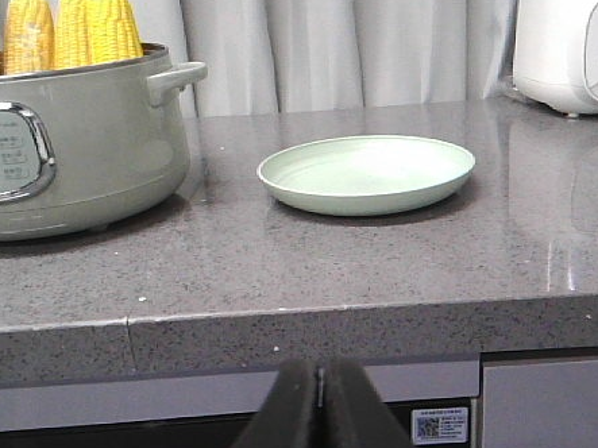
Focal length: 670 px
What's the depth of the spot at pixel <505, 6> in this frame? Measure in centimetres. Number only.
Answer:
96
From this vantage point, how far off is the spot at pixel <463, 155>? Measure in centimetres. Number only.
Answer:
62
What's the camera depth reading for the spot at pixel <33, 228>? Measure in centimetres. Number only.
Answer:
53
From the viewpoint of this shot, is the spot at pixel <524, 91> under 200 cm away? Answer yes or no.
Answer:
yes
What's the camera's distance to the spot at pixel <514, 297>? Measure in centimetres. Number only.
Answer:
42
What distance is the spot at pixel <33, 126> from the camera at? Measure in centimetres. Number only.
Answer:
50
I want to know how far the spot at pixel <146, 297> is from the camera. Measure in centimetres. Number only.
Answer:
45
